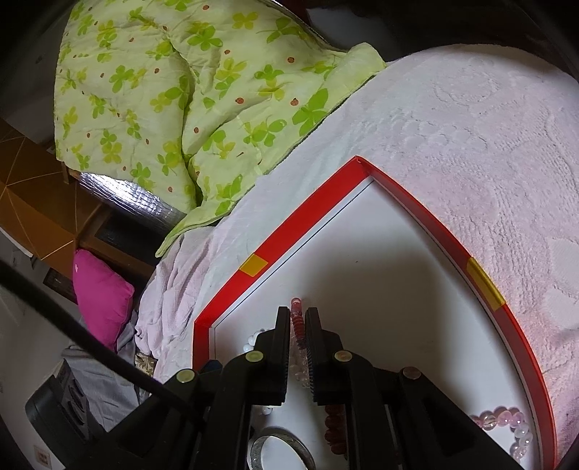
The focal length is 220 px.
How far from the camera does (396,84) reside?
0.22 metres

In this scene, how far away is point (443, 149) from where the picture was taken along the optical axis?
0.13 metres

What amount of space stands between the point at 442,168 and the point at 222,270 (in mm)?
336

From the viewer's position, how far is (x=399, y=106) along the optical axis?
195mm

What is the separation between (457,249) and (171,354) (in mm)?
551

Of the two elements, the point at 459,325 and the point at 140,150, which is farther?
the point at 140,150

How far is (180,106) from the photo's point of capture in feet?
1.58

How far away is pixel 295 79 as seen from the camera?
404 mm

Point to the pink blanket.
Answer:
[470, 144]

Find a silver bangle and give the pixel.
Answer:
[282, 449]

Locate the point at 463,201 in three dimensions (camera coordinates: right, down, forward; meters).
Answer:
(0.111, -0.035, 0.110)

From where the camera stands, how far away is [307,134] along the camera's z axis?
343 mm

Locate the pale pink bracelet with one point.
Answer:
(298, 325)

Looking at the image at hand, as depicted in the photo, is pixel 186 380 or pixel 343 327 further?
pixel 343 327

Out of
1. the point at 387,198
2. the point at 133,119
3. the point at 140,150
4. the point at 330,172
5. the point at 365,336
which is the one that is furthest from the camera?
the point at 140,150

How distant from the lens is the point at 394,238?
136 millimetres

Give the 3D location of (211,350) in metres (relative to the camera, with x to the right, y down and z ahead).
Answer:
(-0.102, 0.119, 0.246)

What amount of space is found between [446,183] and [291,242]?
138 mm

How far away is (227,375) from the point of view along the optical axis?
0.07 metres

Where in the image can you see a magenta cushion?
(101,293)

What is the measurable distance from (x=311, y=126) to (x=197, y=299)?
388 mm
